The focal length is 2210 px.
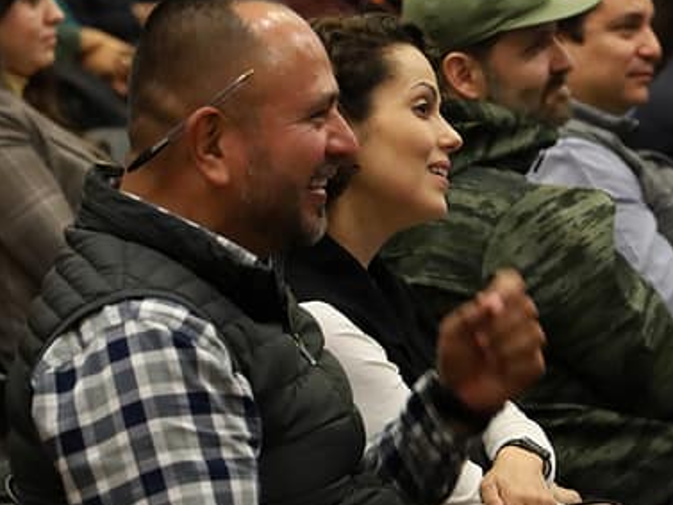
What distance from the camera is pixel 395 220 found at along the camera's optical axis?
2700 mm

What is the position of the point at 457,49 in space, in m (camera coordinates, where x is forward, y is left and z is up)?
(3.34, -0.18, 0.31)

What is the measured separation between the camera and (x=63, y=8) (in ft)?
19.0

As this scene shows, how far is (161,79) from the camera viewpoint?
93.5 inches

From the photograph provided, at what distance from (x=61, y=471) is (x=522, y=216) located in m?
1.00

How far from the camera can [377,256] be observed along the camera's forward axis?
2827mm

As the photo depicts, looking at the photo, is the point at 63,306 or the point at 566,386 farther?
the point at 566,386

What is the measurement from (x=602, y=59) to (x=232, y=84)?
1472 mm

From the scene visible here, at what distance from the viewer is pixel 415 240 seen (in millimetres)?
2941

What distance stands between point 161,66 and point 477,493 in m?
0.60

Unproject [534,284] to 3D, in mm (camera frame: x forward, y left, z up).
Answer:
(2859, -256, -42)

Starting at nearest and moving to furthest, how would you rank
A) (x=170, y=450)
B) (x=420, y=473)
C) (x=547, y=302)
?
(x=170, y=450) < (x=420, y=473) < (x=547, y=302)

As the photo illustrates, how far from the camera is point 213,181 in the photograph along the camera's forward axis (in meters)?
2.31

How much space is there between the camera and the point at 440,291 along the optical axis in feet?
9.52

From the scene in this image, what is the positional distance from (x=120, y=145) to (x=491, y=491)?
200cm

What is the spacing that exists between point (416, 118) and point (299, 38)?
1.30 ft

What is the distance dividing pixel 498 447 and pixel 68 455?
0.73 meters

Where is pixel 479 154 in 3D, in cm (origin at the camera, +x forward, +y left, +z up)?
(310, -20, 14)

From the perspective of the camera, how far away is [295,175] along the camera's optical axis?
2325 millimetres

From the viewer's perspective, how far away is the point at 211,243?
2.20 meters

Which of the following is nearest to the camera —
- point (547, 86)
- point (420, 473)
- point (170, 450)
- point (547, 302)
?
point (170, 450)

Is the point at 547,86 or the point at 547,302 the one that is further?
the point at 547,86

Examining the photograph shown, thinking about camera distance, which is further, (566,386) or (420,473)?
(566,386)
